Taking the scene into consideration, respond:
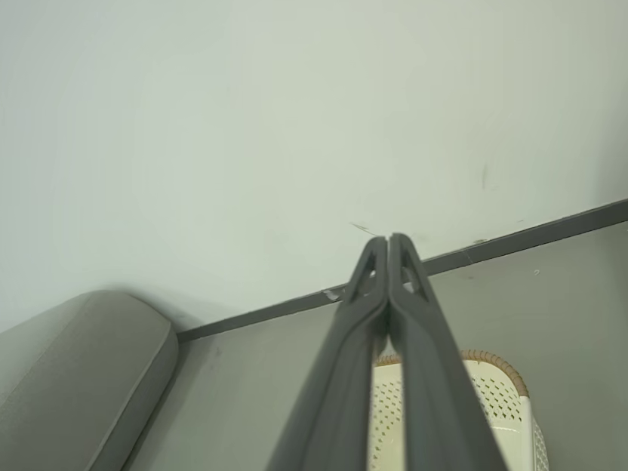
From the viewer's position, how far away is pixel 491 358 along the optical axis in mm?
382

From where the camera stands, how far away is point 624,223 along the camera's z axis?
0.513 meters

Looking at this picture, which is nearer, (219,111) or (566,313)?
(566,313)

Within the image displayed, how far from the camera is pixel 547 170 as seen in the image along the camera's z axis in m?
0.503

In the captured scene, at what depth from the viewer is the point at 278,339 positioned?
0.926 m

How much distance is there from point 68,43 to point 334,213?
18.99 inches

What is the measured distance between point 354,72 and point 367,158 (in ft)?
0.445

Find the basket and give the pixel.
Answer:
(490, 394)

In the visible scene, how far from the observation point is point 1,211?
39.85 inches

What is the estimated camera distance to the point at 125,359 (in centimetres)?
100.3

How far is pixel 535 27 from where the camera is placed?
0.388m

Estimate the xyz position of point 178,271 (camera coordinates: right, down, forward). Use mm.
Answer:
(-330, 89, 982)

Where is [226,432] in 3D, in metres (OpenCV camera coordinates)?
(-0.182, 0.417, 0.817)

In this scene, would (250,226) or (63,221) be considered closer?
(250,226)

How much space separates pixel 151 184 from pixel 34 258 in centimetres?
62.5

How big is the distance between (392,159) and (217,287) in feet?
1.982

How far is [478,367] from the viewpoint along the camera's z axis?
40.0 cm
